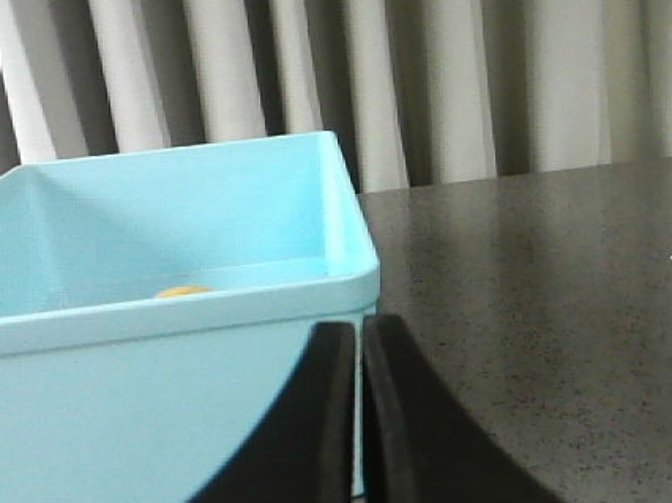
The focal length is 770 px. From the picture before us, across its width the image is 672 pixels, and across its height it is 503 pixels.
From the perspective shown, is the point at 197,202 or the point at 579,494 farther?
the point at 197,202

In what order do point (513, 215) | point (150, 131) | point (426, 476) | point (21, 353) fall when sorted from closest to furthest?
point (426, 476) → point (21, 353) → point (513, 215) → point (150, 131)

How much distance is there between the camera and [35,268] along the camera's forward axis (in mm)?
557

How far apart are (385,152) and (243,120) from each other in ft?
0.480

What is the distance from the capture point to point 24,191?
55.4cm

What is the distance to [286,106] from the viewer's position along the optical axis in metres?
0.761

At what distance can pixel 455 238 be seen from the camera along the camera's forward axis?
2.089 feet

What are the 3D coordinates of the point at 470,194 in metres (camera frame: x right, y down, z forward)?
(0.131, -0.055, 0.745)

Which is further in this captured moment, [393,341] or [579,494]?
[579,494]

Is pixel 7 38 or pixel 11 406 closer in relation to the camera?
pixel 11 406

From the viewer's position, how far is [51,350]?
300mm

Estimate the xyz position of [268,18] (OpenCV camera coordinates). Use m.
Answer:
(-0.066, -0.229, 0.748)

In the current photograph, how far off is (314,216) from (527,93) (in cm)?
30.9

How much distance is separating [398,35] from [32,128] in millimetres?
365

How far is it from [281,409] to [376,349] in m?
0.018

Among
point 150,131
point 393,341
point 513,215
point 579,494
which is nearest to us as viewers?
point 393,341

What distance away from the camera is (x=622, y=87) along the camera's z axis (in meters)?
0.781

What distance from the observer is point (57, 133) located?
0.751 m

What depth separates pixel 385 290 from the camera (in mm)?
553

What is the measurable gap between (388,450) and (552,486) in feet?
0.905

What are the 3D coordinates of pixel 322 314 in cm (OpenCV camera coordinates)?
(-0.5, 2.4, 30.3)

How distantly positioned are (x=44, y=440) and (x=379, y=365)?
0.829 ft

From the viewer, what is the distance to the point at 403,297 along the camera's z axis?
0.536 metres
